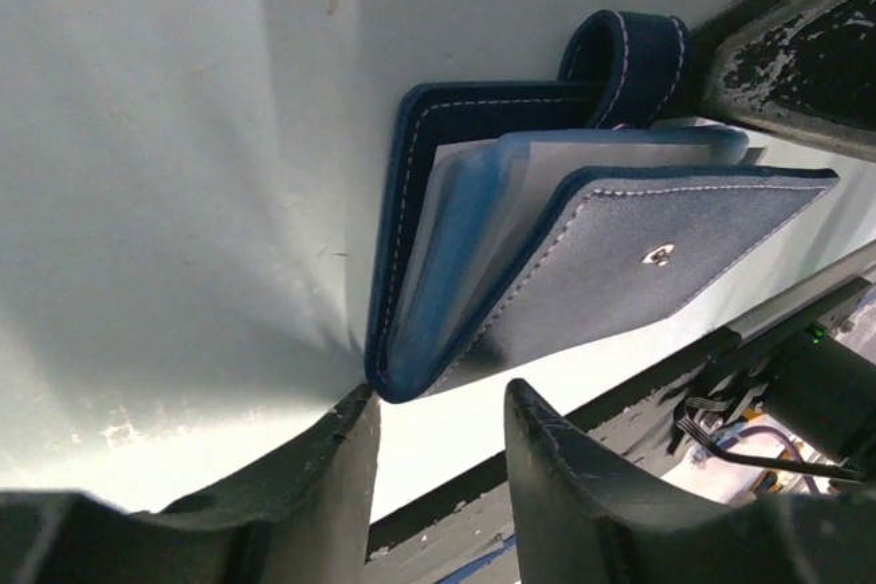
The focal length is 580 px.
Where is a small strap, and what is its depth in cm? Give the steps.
Position in the image: (625, 51)
Edge pixels: (560, 65), (682, 76)
Apparent span = √((682 − 560)² + (76 − 65)²) = 122 px
True span ≈ 2.6 cm
Depth = focal length × true span / apparent span = 580 × 2.6 / 122 = 12.4 cm
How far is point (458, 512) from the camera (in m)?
0.227
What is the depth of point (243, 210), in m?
0.100
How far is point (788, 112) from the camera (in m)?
0.117
